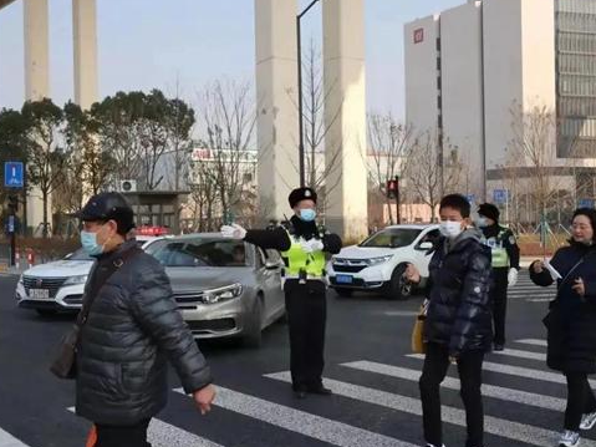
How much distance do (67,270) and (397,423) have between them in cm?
852

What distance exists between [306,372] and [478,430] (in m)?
2.67

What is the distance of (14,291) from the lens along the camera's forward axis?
65.2 ft

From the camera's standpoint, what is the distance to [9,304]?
16778mm

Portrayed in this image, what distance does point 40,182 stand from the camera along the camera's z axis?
41.3 m

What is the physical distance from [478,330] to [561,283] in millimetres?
1141

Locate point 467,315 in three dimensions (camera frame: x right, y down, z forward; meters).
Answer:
(1.04, 0.56, 5.00)

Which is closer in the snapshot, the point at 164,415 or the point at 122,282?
the point at 122,282

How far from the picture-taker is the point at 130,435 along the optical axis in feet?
11.8

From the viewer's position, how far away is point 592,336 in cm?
570

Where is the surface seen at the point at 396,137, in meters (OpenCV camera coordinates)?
(5.56, -4.86, 46.18)

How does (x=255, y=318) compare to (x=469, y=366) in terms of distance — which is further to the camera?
(x=255, y=318)

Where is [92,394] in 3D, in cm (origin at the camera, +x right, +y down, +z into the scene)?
(-90, 74, 360)

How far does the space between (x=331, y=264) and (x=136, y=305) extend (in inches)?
554

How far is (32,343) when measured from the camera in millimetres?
11408

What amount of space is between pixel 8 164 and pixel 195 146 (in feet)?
29.0

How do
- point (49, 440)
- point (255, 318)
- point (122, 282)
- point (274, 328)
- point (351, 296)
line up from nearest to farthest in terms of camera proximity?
point (122, 282)
point (49, 440)
point (255, 318)
point (274, 328)
point (351, 296)

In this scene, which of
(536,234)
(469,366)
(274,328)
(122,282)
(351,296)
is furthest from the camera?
(536,234)

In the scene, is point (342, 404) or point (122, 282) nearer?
point (122, 282)

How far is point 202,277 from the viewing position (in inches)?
401

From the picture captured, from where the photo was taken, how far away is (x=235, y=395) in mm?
7756

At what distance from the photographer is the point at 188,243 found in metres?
11.6

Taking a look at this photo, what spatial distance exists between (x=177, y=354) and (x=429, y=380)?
2.10 m
